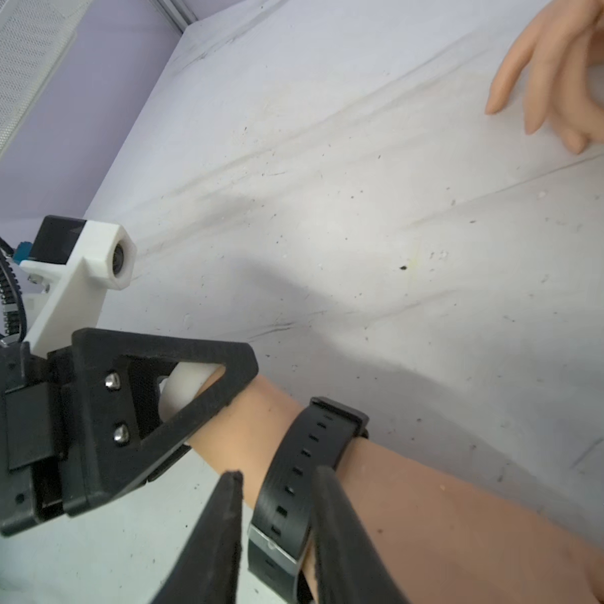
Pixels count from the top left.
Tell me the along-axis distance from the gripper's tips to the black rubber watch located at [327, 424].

0.040 m

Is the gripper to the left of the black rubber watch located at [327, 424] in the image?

yes

